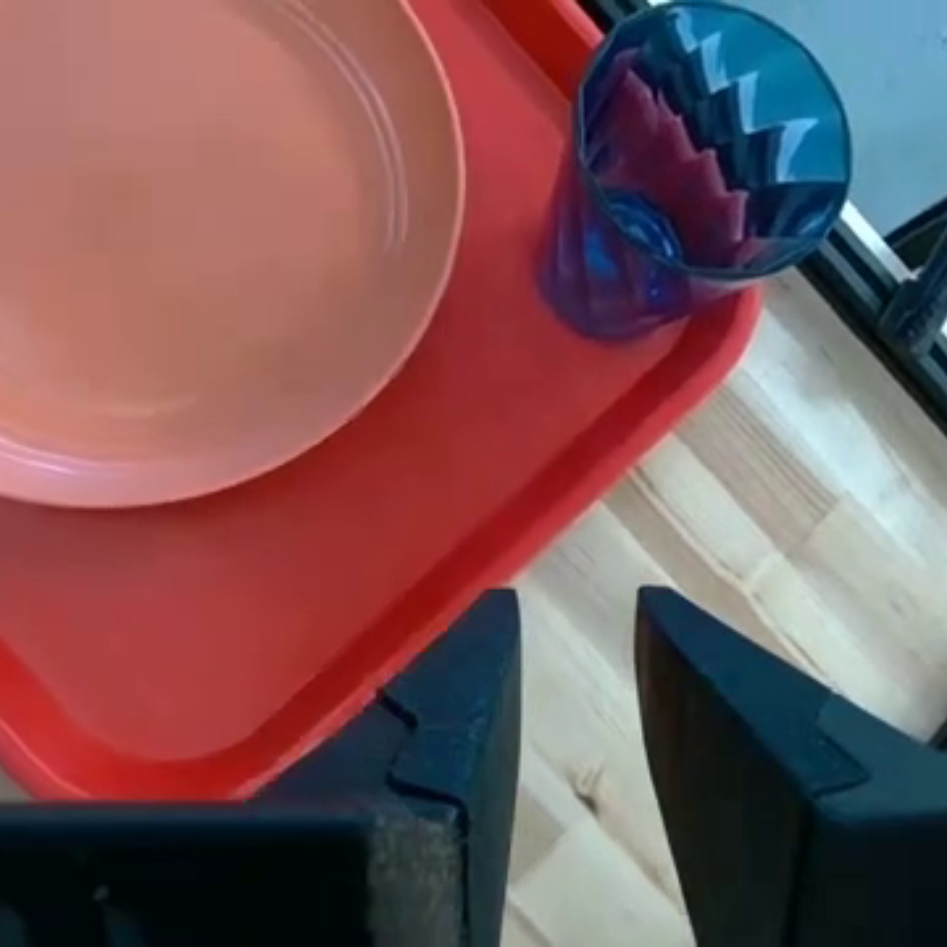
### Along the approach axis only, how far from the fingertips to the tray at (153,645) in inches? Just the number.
7.1

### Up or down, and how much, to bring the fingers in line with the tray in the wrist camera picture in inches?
4.6 down

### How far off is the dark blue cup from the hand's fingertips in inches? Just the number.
9.7

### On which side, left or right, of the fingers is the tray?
left

